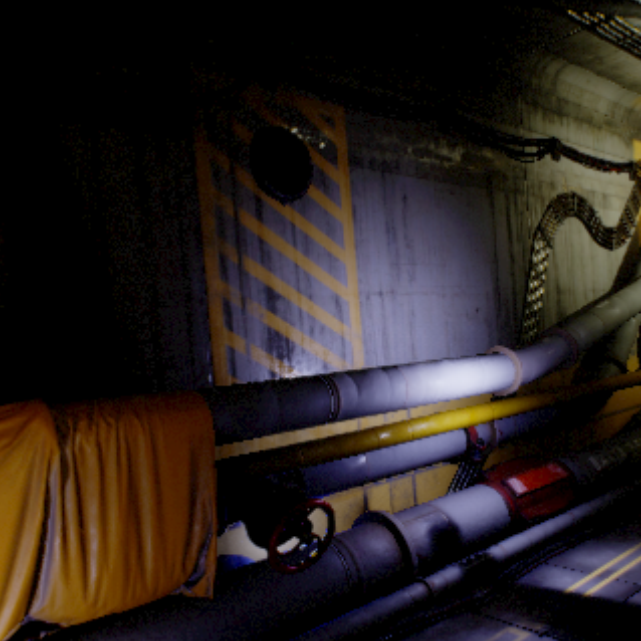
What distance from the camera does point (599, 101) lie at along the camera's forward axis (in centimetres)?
1219

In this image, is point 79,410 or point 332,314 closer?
point 79,410

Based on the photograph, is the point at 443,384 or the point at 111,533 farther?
the point at 443,384

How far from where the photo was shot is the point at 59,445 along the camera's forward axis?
447 centimetres

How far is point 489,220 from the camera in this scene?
982 centimetres

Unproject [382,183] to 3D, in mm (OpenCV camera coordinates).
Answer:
(843, -1754, 8430)

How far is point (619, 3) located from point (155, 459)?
8332mm

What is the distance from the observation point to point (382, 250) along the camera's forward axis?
834 centimetres

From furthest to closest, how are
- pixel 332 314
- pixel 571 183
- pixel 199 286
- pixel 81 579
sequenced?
pixel 571 183, pixel 332 314, pixel 199 286, pixel 81 579

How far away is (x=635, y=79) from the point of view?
11748 millimetres

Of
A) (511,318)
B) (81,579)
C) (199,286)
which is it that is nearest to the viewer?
(81,579)

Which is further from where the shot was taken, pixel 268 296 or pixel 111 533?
pixel 268 296

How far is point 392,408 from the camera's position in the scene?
6.68 metres

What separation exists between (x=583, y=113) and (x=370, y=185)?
236 inches

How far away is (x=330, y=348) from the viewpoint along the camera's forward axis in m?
7.68

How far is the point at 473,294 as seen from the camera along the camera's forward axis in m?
9.45

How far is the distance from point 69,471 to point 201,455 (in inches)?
39.8

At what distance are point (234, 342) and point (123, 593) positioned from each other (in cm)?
279

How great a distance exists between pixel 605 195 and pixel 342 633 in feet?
33.3

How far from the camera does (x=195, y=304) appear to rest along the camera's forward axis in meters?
6.65

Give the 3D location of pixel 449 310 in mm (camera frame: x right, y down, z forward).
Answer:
(1866, -127, 9079)

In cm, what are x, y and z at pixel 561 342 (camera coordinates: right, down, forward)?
(341, 32, 875)

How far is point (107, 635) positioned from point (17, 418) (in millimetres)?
1740
